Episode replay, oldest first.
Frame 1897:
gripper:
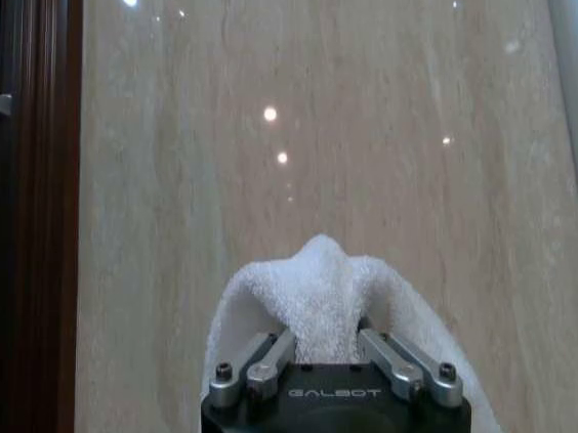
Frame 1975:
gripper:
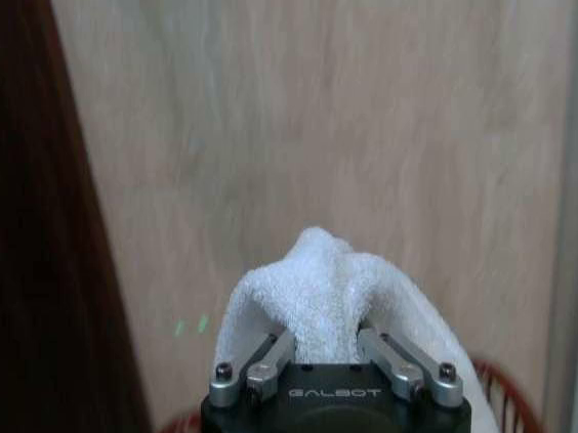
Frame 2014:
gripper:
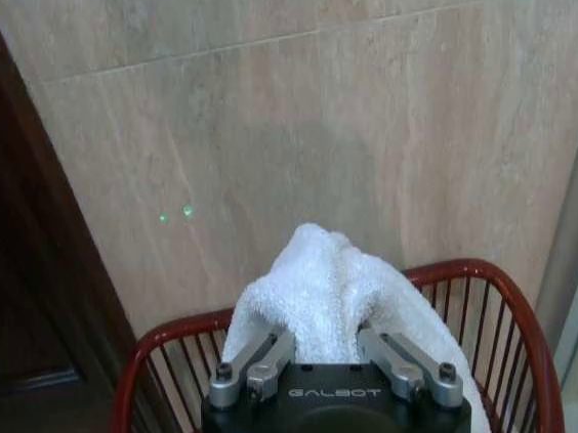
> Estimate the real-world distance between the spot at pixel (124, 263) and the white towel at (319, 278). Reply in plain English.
They're about 0.252 meters apart.
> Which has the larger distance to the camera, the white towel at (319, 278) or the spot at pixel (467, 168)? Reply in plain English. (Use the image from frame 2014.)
The spot at pixel (467, 168) is farther.
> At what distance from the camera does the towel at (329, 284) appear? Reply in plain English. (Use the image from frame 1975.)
The camera is 0.181 meters from the towel at (329, 284).
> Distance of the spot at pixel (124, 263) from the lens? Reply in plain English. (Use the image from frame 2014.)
Approximately 0.350 meters.
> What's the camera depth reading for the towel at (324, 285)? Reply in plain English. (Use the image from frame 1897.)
Around 0.178 meters.
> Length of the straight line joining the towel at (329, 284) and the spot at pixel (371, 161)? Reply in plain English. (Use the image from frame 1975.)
Best guess: 0.196 meters.
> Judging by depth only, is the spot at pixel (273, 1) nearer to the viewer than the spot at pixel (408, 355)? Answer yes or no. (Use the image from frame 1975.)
No.
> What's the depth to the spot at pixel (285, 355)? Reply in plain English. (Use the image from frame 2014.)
About 0.150 meters from the camera.
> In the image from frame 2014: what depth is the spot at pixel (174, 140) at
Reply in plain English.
I'd estimate 0.298 meters.
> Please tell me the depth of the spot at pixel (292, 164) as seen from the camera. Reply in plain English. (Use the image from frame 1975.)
Close to 0.353 meters.
